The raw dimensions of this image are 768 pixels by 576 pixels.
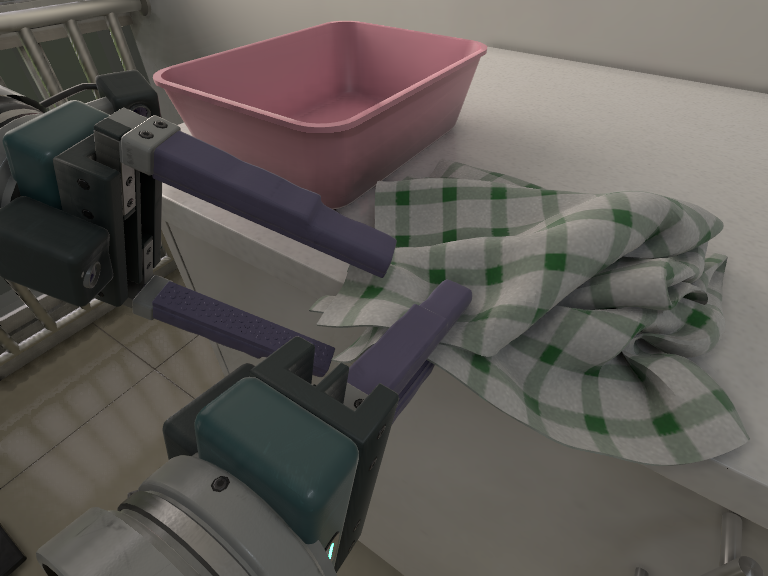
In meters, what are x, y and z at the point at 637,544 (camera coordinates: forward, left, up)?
(0.330, -0.200, -0.203)

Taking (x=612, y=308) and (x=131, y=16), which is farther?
(x=131, y=16)

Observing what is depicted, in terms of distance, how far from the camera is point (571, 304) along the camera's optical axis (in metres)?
0.226

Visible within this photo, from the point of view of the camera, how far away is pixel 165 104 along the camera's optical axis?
4.448 ft

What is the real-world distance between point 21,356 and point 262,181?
5.211ft

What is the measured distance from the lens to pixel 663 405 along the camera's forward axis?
20.0 cm

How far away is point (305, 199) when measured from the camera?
16.9 centimetres

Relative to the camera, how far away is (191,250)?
18.91 inches

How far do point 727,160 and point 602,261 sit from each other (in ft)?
1.067

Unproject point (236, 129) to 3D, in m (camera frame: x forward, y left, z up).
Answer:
(0.318, 0.112, 0.121)

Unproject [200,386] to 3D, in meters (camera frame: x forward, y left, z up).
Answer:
(1.273, 0.560, -0.301)

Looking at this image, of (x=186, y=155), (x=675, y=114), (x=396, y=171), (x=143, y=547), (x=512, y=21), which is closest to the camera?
(x=143, y=547)

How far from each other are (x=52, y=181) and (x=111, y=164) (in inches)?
0.91

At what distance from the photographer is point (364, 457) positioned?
4.32 inches

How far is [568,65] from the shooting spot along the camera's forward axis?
25.41 inches

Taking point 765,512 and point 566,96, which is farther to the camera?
point 566,96

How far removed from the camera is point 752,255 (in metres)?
0.305

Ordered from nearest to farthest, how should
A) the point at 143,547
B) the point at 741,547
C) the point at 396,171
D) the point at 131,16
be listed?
the point at 143,547, the point at 741,547, the point at 396,171, the point at 131,16

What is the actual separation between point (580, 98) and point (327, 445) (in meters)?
0.588

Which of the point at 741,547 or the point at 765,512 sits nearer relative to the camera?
the point at 765,512

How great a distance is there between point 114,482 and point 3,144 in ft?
3.928

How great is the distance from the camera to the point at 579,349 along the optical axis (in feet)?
0.692

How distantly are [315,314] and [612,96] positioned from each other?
481mm
